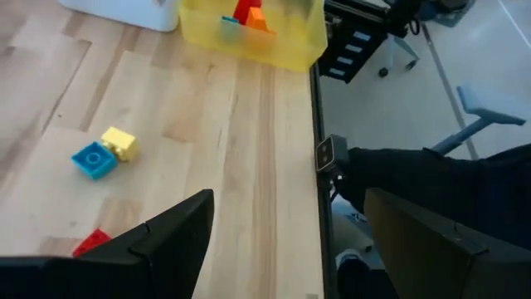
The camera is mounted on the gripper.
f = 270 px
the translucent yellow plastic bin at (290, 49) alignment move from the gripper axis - 0.028 m right; 0.064 m up
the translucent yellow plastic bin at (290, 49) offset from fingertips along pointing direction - 0.402 m
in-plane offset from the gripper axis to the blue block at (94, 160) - 0.210 m left; 0.059 m down
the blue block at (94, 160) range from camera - 0.307 m
